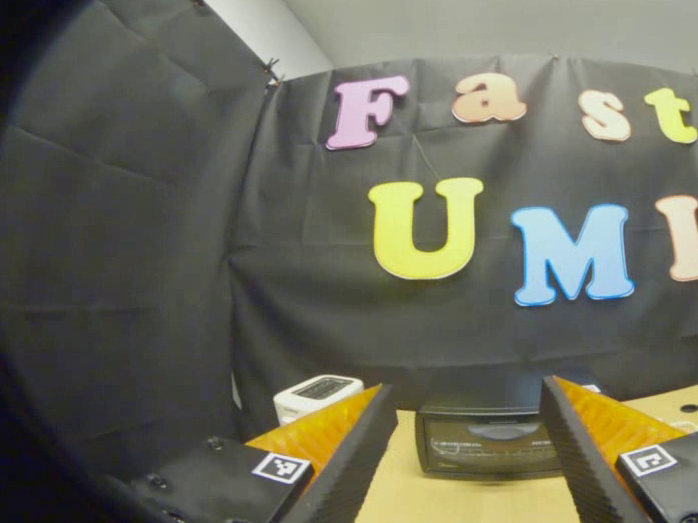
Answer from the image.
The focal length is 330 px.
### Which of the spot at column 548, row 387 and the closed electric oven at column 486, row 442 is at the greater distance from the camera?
the closed electric oven at column 486, row 442

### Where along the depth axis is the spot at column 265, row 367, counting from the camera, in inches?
around 41.9 in

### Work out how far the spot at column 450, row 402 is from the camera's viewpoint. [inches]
around 20.6 in

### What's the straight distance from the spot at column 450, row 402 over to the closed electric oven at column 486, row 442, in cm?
around 11.2 cm

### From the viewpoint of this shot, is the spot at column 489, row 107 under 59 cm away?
no

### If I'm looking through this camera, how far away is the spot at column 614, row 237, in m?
around 0.698 m

